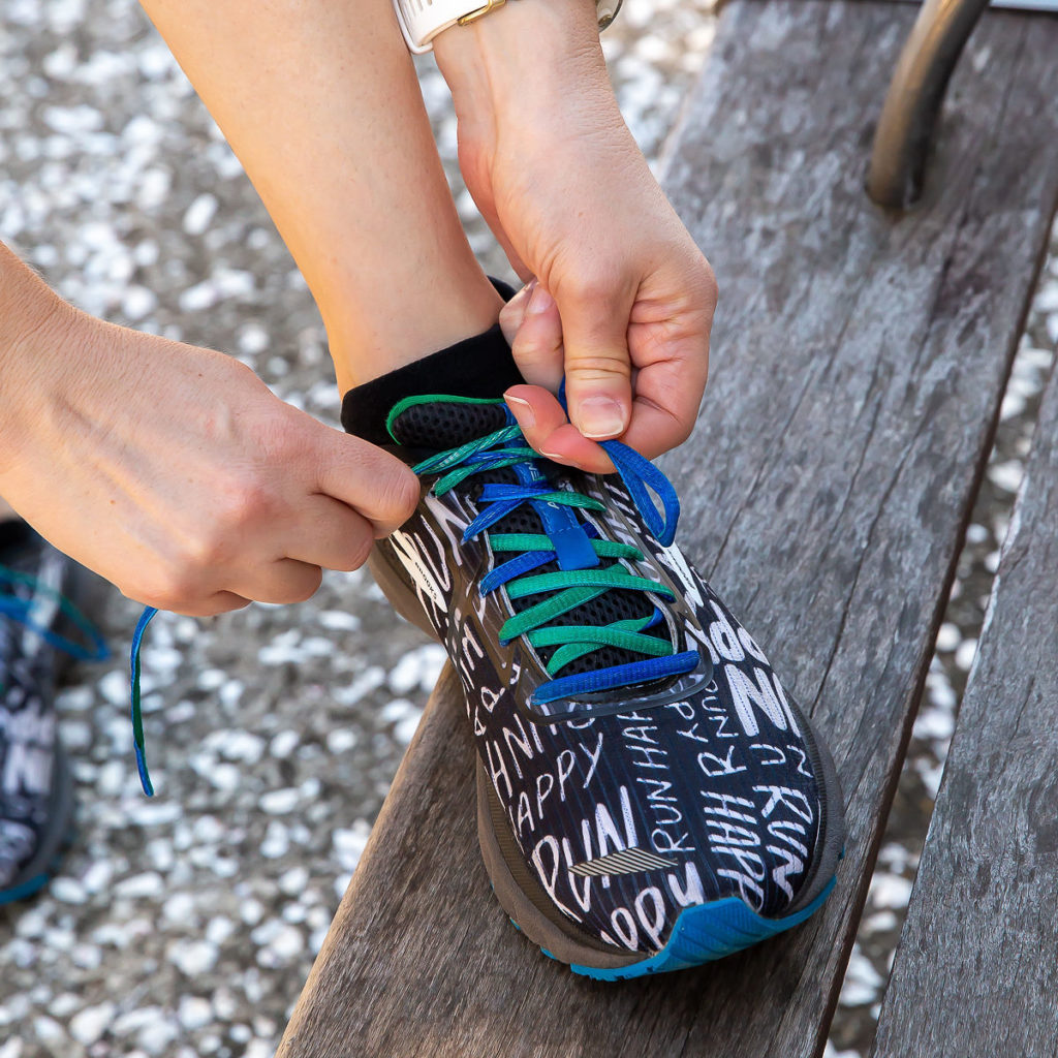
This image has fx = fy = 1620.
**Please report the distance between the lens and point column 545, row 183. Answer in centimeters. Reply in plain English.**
The camera sees point column 545, row 183 at a depth of 55.1cm.

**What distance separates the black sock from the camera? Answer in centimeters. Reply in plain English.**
Seen from the camera, the black sock lies at a depth of 56.8cm.

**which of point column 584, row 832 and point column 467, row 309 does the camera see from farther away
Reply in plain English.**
Checking point column 584, row 832 against point column 467, row 309, the farther from the camera turns out to be point column 467, row 309.

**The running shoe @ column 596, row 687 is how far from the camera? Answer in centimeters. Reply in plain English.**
The camera sees the running shoe @ column 596, row 687 at a depth of 52.4cm.

